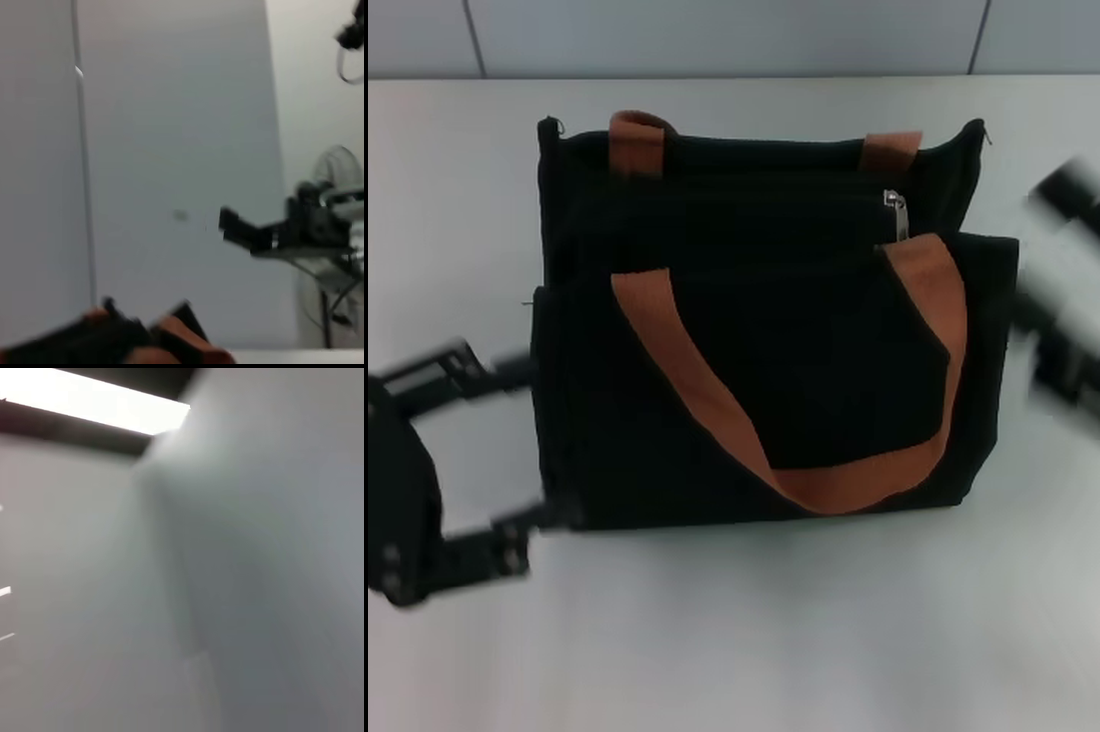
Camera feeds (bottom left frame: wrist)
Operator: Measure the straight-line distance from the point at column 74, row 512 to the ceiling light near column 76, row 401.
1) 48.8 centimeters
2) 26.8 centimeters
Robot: 1
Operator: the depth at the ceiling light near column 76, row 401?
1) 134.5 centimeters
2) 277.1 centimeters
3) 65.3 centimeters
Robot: 1
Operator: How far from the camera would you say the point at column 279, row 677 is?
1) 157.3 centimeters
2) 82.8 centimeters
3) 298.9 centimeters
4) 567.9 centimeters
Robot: 2
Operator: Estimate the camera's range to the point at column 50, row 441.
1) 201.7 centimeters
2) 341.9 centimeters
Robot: 1
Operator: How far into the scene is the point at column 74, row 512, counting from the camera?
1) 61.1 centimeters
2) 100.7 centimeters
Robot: 2
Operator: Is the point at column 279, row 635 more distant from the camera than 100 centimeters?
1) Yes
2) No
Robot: 2
